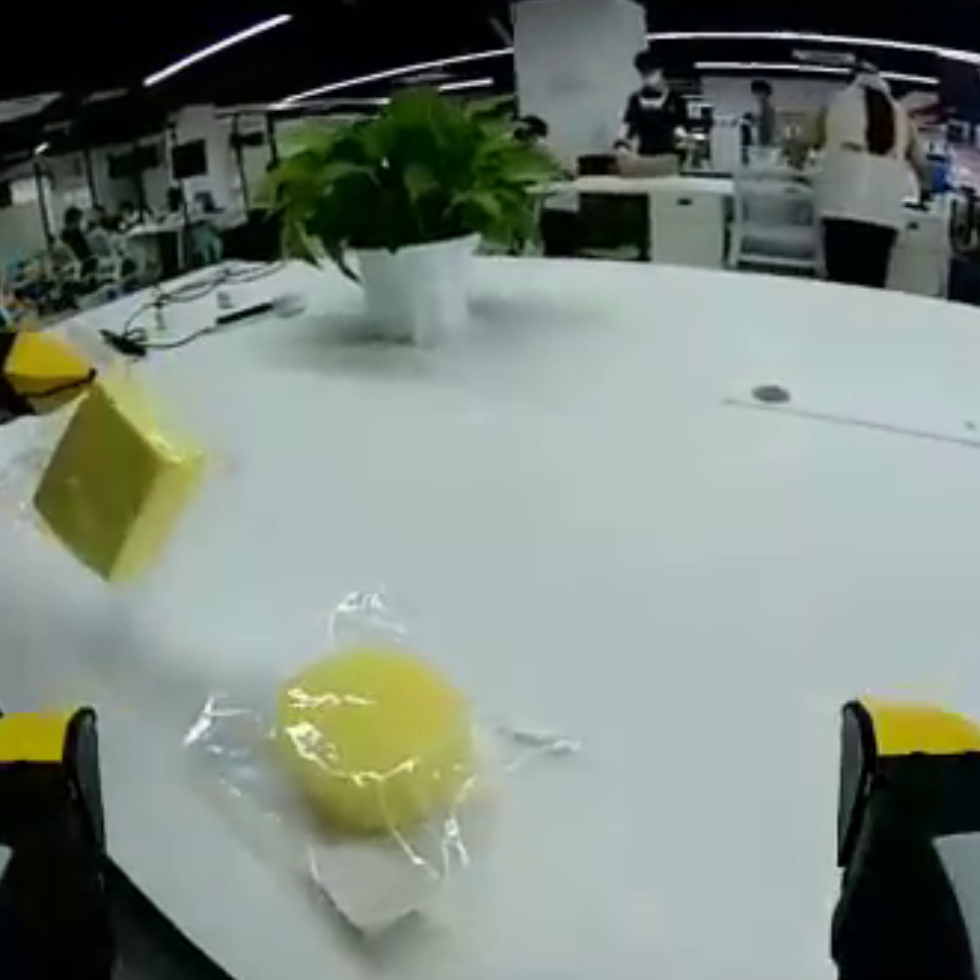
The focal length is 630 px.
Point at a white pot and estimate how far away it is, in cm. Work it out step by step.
Location: (417, 286)
Opposite edges: (367, 301), (464, 288)
Size in the image = √((464 - 367)² + (301 - 288)²) = 98 px
Physical size ≈ 12.7 cm
Distance = focal length · physical size / size in the image = 630 · 12.7 / 98 = 81.6 cm
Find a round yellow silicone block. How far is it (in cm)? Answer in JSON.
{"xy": [378, 732], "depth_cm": 22.7}
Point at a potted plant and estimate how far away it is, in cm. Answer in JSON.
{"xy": [443, 176], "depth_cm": 69.3}
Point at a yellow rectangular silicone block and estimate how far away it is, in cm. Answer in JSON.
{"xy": [120, 479], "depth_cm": 25.8}
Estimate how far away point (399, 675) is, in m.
0.26
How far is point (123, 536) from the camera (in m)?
0.26
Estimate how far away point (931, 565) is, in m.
0.31
